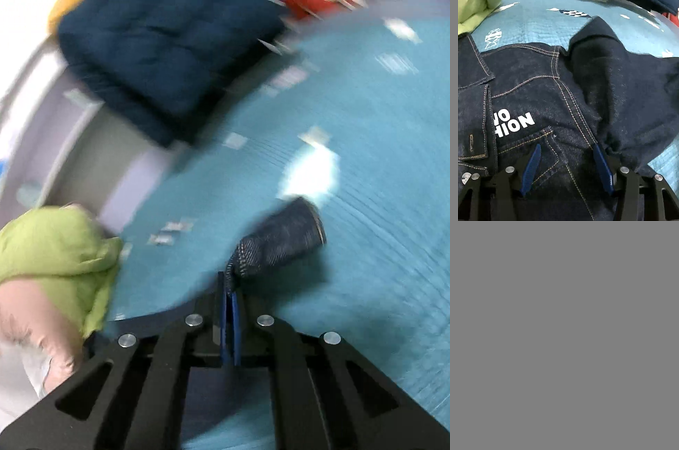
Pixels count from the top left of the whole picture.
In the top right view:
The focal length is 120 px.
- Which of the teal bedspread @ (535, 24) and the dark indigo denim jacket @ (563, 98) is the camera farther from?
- The teal bedspread.
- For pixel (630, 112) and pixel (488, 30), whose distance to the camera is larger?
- Pixel (488, 30).
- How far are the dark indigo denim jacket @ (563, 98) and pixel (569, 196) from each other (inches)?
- Approximately 4.0 inches.
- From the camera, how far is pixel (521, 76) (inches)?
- Approximately 5.9 inches.
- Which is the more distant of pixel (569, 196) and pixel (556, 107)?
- Pixel (556, 107).
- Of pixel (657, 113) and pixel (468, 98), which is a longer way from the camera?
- Pixel (657, 113).
